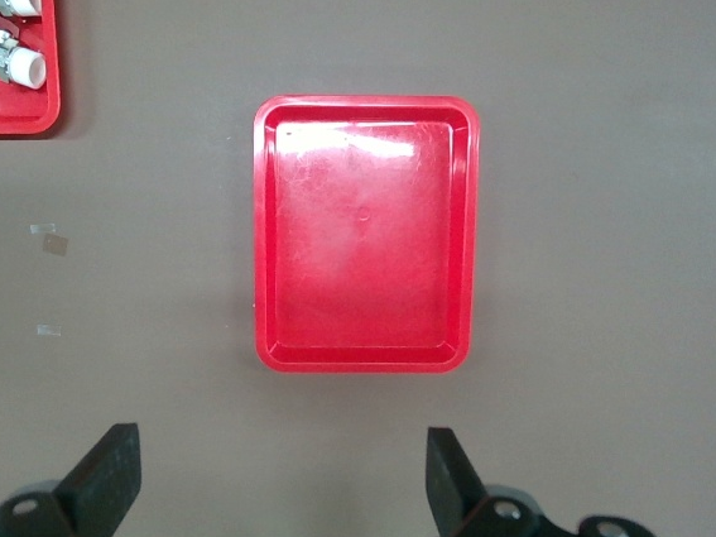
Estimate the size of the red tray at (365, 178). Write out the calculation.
Real size ~ 32.6 cm
Edge pixels: (366, 96), (366, 370)
Size in the image = 370 - 96 = 274 px
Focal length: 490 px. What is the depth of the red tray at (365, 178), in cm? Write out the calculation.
Distance = focal length * real size / size in the image = 490 * 32.6 / 274 = 58.3 cm
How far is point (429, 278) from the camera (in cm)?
61.5
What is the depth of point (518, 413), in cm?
63.8
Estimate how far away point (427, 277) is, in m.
0.615
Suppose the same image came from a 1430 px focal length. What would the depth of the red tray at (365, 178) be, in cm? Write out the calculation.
Distance = focal length * real size / size in the image = 1430 * 32.6 / 274 = 170.1 cm
